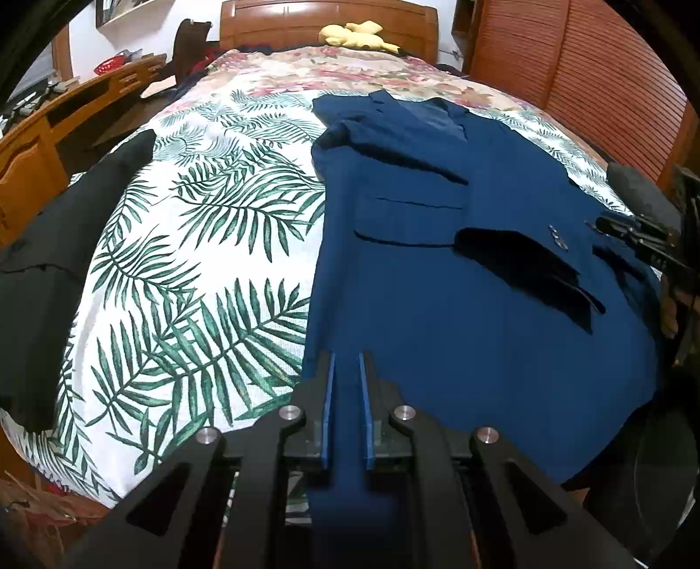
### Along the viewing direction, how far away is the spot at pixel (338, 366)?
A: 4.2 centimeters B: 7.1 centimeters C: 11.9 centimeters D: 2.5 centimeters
C

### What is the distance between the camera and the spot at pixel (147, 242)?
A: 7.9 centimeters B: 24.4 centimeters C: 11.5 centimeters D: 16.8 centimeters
D

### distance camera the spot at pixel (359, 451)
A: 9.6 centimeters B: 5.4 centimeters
A

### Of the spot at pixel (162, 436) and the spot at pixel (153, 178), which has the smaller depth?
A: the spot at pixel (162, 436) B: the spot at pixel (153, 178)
A

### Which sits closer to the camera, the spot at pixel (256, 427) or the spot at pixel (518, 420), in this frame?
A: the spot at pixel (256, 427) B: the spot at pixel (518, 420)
A

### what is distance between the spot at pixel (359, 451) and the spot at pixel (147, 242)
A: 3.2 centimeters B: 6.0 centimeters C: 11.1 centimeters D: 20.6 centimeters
D

